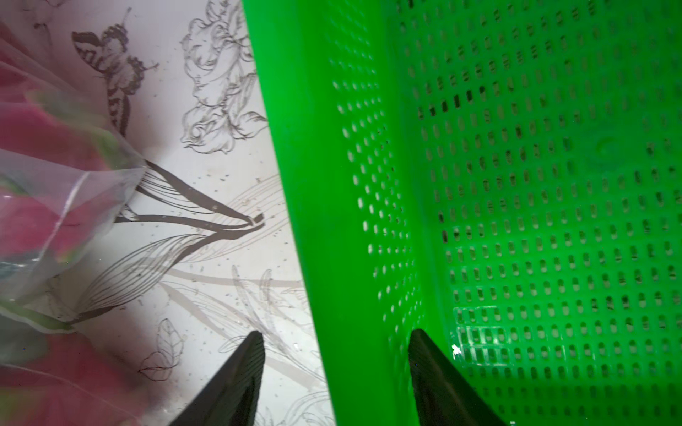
Are the camera and the point at 221,257 more than 10 cm apart? Yes or no?

yes

What distance separates the surface at 559,412 from the camera? Tell me briefly.

About 13.9 cm from the camera.

If I'm looking through this camera, how far away is the surface at 496,302? Tell me briefly.

Looks like 14.0 cm.

Say which is more distant from the camera: the surface at 122,31 or the surface at 552,70. Tell me briefly.

Probably the surface at 122,31.

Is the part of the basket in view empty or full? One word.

Empty

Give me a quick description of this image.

A green perforated plastic basket sits on a pale surface printed with flowers and butterflies, with pink and green items in clear plastic at the left and two dark gripper fingers at the bottom edge.

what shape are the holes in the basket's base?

They are small rounded rectangles.

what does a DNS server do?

Translates domain names to IP addresses

